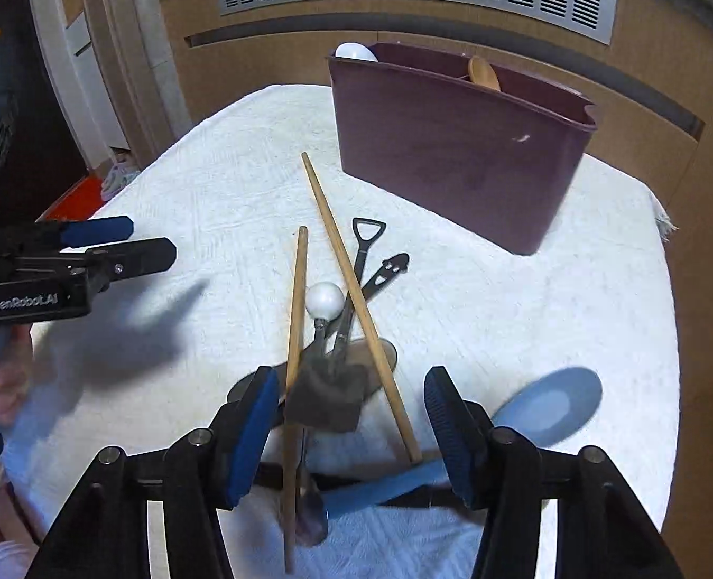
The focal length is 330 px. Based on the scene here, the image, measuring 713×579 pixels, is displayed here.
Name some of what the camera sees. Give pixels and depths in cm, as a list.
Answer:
- blue spoon (538, 411): 13.2 cm
- wooden spoon (483, 72): 18.2 cm
- maroon utensil holder (459, 152): 18.3 cm
- white spoon (354, 52): 19.9 cm

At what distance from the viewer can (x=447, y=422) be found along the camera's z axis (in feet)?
0.278

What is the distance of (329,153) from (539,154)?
19.9cm

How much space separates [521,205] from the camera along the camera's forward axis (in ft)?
0.587

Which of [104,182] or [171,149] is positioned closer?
[171,149]

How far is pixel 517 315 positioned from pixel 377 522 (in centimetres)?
13.7

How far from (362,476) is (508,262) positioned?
160 millimetres

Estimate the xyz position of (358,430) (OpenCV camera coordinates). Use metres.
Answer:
(0.001, 0.067, 0.144)

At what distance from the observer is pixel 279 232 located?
8.96 inches

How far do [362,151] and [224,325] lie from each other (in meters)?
0.163

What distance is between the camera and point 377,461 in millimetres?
135

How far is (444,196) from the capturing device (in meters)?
0.217

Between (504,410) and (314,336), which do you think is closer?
(504,410)

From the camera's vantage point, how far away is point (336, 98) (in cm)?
21.4

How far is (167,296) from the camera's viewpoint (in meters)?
0.198

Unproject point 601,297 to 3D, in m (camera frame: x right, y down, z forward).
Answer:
(0.172, 0.005, 0.181)

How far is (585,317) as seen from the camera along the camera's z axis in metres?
0.173

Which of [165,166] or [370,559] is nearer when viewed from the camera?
[370,559]
